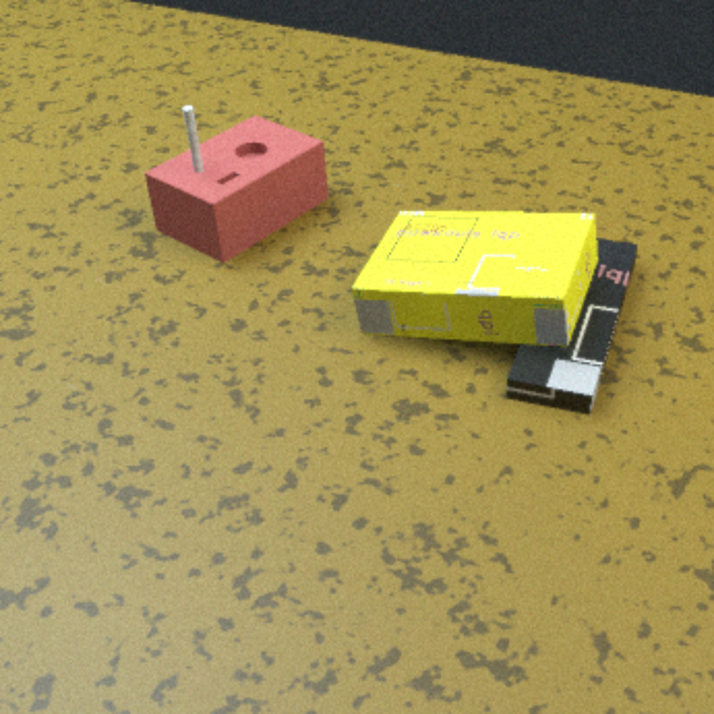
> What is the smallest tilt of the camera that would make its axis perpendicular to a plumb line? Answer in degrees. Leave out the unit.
39
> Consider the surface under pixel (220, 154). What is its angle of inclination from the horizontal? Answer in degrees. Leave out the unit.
0
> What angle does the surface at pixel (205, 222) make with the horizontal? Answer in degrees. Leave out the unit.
89
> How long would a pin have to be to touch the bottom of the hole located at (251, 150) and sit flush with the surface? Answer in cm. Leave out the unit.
0.6
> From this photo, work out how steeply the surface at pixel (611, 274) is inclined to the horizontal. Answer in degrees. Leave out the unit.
0
